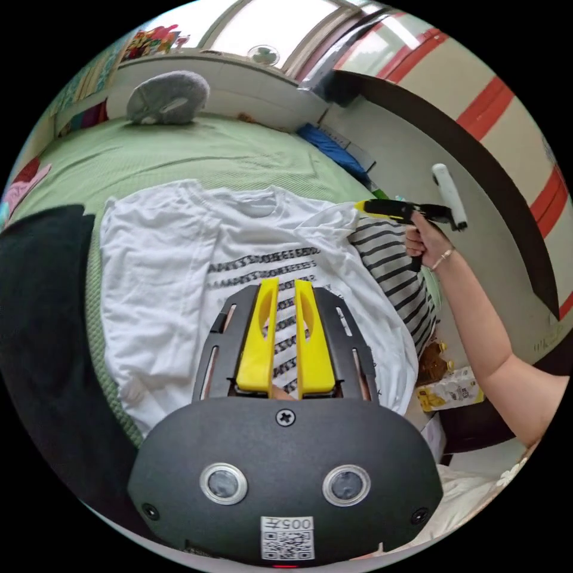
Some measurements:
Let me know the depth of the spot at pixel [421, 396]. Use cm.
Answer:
126.3 cm
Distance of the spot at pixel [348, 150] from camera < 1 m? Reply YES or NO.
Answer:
NO
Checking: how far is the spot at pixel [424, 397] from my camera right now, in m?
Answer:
1.233 m
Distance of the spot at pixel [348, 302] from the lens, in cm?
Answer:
39.2 cm
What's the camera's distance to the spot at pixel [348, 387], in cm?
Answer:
6.1 cm
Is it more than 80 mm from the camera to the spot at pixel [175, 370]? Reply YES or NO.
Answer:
YES
